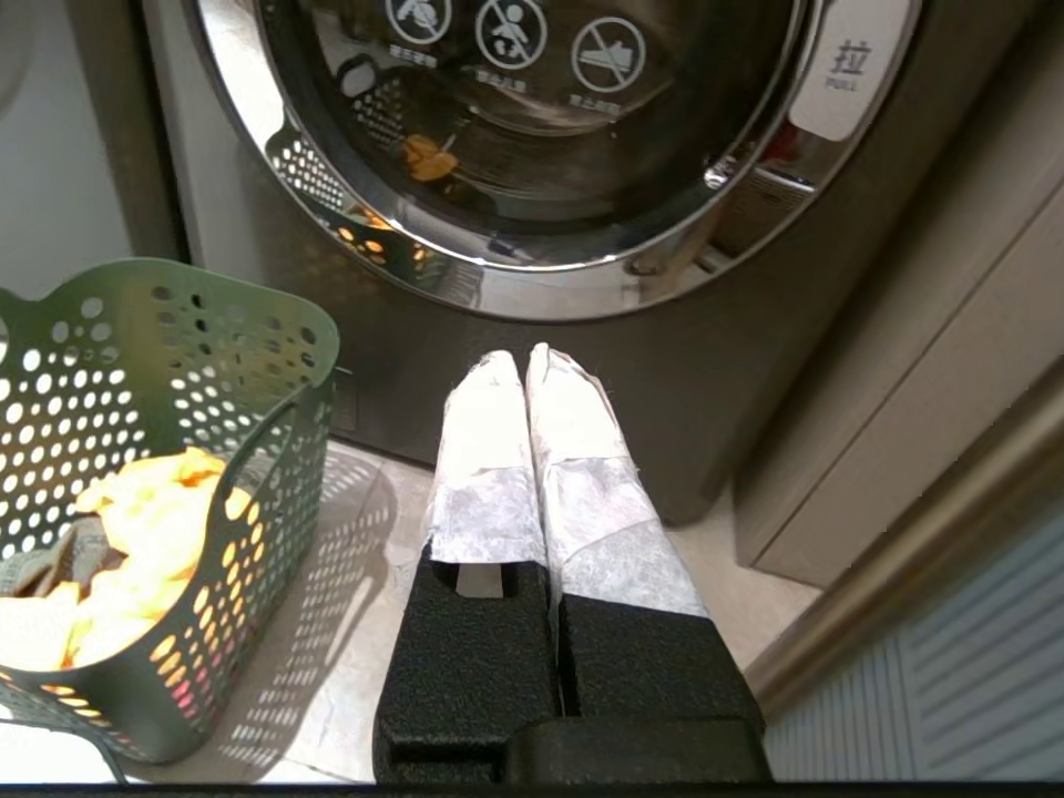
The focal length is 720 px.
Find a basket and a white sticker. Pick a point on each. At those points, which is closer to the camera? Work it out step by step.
Basket: pixel (167, 358), depth ≈ 75.5 cm
White sticker: pixel (828, 106), depth ≈ 49.7 cm
Compare the depths: 49.7 < 75.5
Answer: white sticker
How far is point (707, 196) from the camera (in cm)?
56.8
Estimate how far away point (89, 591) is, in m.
0.660
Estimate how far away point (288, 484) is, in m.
0.623
